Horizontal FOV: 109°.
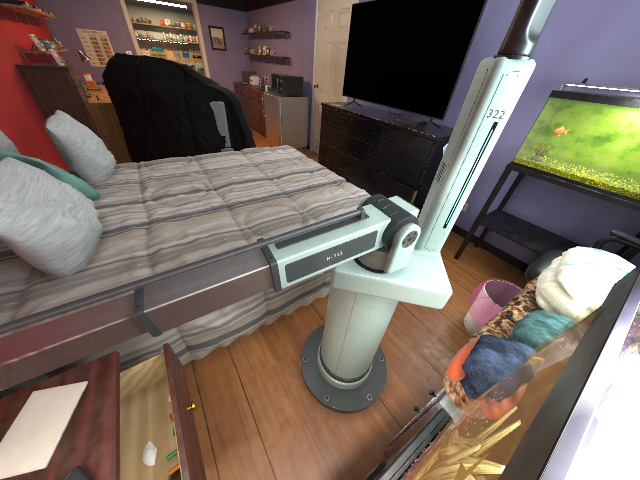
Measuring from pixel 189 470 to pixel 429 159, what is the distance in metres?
2.229

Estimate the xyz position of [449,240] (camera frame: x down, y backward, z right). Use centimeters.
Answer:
(0.5, -234.4, 131.8)

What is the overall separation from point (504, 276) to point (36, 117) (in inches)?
177.79

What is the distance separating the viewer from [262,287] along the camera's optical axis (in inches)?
20.00

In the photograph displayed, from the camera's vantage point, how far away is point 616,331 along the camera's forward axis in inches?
6.70

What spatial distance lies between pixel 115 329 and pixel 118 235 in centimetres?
92.2

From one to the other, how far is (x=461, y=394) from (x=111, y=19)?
6.602 metres

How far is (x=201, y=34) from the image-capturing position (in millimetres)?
4612

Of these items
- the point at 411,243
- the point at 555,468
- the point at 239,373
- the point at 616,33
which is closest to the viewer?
the point at 555,468

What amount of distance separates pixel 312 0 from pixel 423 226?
4106mm

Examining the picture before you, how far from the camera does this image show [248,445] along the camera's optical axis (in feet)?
3.317

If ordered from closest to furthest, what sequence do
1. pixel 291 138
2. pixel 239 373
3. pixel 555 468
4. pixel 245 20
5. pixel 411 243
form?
pixel 555 468, pixel 411 243, pixel 239 373, pixel 291 138, pixel 245 20

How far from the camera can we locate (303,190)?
160.8 centimetres

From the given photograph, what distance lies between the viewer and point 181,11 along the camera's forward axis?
7.035 meters

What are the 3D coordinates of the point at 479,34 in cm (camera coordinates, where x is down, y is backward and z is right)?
(-162.9, -182.5, 126.4)

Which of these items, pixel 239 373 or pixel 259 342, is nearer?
pixel 239 373

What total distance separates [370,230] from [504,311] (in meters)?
0.622

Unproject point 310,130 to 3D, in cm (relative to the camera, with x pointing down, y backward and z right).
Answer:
(-196.9, -414.1, -17.1)

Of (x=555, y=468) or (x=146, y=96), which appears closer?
(x=555, y=468)

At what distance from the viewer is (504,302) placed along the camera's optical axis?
1.497 meters

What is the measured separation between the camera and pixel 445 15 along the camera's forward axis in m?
1.679

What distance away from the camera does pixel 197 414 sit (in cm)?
108.4

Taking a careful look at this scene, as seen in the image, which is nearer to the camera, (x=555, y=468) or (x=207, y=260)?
(x=555, y=468)
